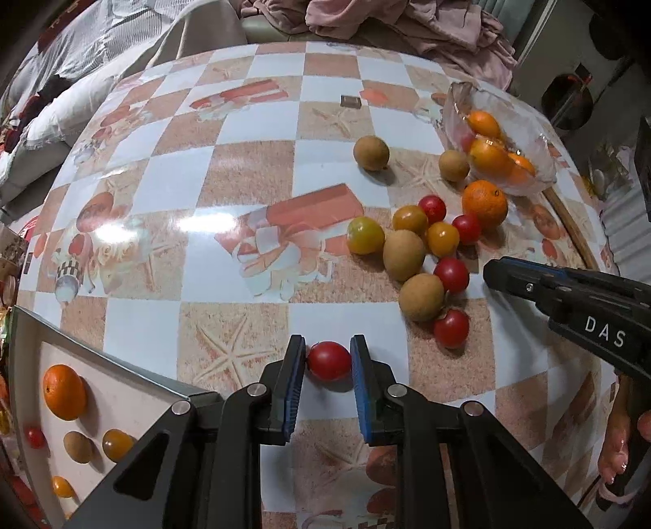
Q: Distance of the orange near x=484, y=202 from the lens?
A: Approximately 0.142 m.
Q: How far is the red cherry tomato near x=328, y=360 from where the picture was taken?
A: Approximately 0.113 m.
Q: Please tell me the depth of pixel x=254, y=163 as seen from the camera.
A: Approximately 0.164 m.
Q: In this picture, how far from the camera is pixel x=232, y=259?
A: Approximately 0.141 m.
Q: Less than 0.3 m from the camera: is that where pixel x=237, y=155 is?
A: Yep.
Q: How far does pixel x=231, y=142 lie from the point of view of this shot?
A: Approximately 0.170 m.
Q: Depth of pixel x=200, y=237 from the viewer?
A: Approximately 0.143 m.
